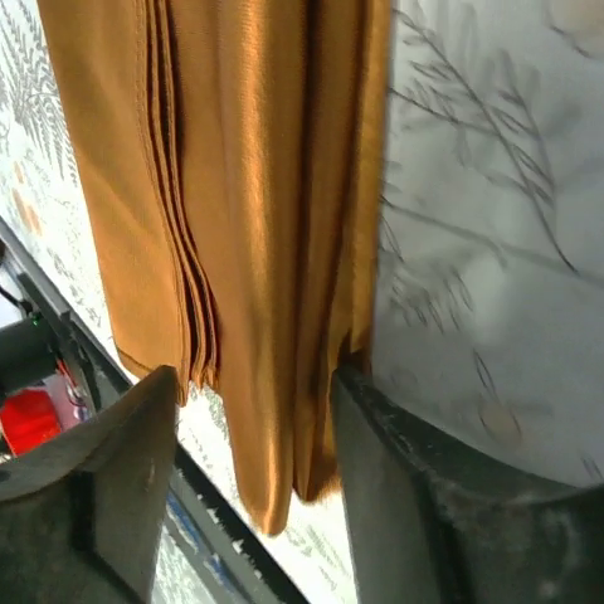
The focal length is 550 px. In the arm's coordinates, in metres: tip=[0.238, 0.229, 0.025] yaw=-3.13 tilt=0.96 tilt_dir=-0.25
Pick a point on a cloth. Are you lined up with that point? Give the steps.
Cloth: at (194, 101)
Going straight down, the gripper lands at: (253, 375)
Error right in the image ~ -0.050 m
Error up in the image ~ 0.059 m
Image right, in the arm's axes = (cos(yaw), sin(yaw)) = (cos(-3.13), sin(-3.13)) = (-1.000, -0.012)
Image up, in the arm's axes = (-sin(yaw), cos(yaw)) = (0.012, -1.000)
Move = error right * image right + error up * image up = -0.050 * (-1.000, -0.012) + 0.059 * (0.012, -1.000) = (0.051, -0.058) m
Target = tip + move = (0.238, 0.229) + (0.051, -0.058) = (0.289, 0.171) m
Distance to move = sqrt(0.051**2 + (-0.058)**2) = 0.077 m
Lined up (within 0.02 m)? 0.077 >= 0.02, so no
